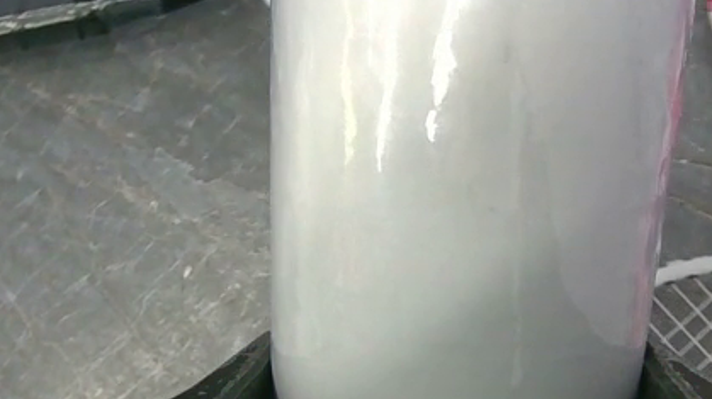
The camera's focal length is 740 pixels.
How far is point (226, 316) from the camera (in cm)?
31.7
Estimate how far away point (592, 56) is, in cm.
9.1
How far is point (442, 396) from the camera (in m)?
0.10
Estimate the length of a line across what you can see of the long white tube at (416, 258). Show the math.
True span ≈ 5.6 cm
Edges: (273, 257), (655, 260)
Span in the image = sqrt((655 - 273)^2 + (260 - 257)^2) = 382 px
